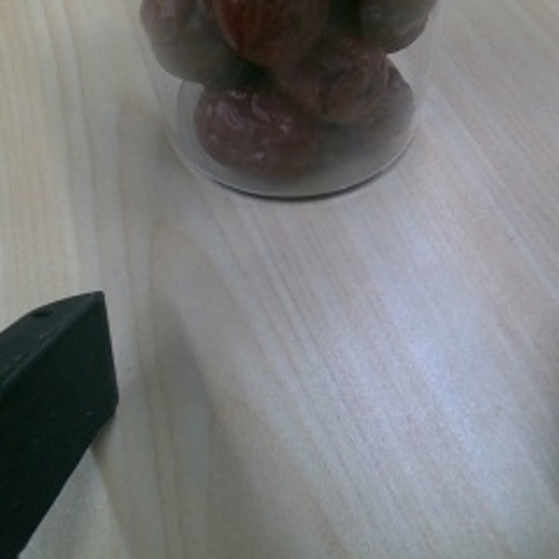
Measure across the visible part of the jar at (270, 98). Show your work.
Real size ≈ 6.5 cm
Endpoints: (159, 98), (422, 98)
Size in pixels = 422 − 159 = 263 px
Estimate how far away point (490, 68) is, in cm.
13.7
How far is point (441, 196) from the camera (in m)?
0.118
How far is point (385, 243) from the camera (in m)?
0.112
